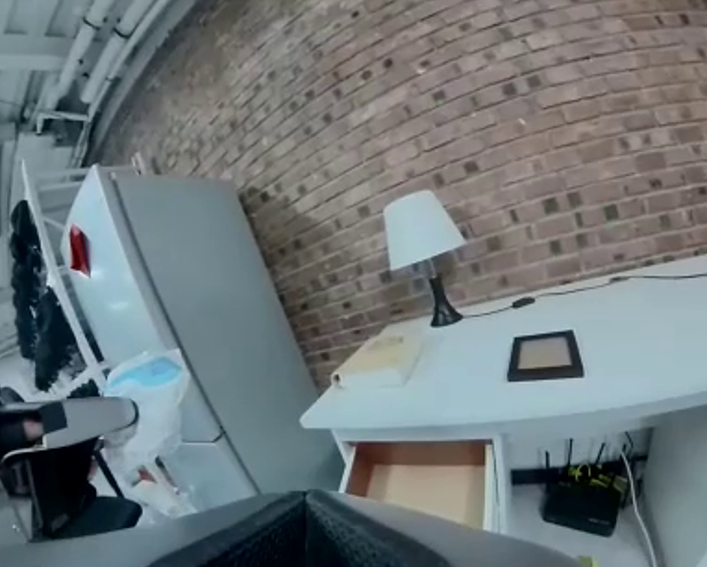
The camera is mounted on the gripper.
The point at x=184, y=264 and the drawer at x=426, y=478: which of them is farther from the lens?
the point at x=184, y=264

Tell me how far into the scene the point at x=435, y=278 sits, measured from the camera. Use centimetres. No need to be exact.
around 81 cm

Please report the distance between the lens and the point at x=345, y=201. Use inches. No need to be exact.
around 39 in

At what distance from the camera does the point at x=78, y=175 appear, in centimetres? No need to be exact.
around 94 cm

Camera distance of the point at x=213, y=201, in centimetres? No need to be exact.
around 95 cm

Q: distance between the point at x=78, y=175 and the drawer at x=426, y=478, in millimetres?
around 1758 mm

